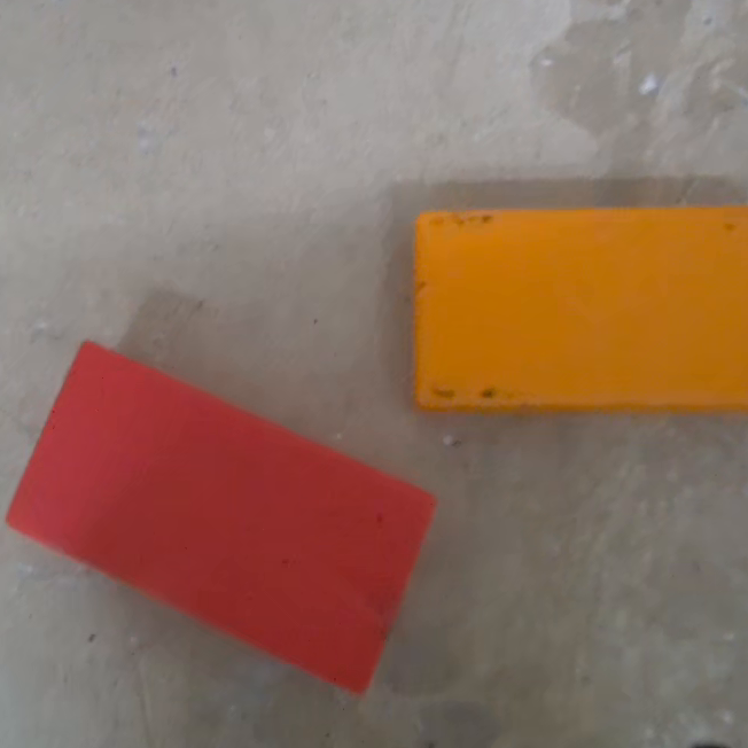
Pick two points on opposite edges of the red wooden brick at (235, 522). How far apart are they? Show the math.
Actual size ≈ 5.9 cm
Endpoints: (41, 434), (401, 597)
Size in pixels = sqrt((401 - 41)^2 + (597 - 434)^2) = 395 px
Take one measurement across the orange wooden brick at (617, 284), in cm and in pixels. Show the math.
Actual size ≈ 2.8 cm
Endpoints: (616, 209), (619, 409)
Size in pixels = sqrt((619 - 616)^2 + (409 - 209)^2) = 200 px
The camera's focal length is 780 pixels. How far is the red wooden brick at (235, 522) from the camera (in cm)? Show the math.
Depth = focal length * actual size / size in pixels = 780 * 5.9 / 395 = 11.7 cm
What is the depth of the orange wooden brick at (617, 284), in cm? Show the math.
Depth = focal length * actual size / size in pixels = 780 * 2.8 / 200 = 10.9 cm
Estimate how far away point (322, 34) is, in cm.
14.0
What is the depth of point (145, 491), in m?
0.117
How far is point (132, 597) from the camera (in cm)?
13.1
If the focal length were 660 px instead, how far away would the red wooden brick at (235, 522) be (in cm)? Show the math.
Depth = focal length * actual size / size in pixels = 660 * 5.9 / 395 = 9.9 cm
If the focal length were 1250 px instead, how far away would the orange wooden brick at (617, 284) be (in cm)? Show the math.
Depth = focal length * actual size / size in pixels = 1250 * 2.8 / 200 = 17.5 cm
